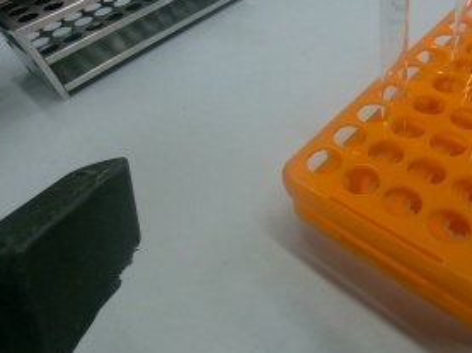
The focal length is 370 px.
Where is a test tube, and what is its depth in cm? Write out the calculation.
Pixel: (389, 40)
Edge pixels: (380, 24), (408, 24)
Span in pixels = 408 − 380 = 28 px
Actual span ≈ 1.4 cm
Depth = focal length × actual span ÷ span in pixels = 370 × 1.4 ÷ 28 = 18.5 cm
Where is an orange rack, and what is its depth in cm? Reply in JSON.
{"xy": [397, 179], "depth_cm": 17.5}
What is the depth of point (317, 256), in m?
0.209
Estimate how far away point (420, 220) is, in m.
0.159
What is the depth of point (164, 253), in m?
0.226
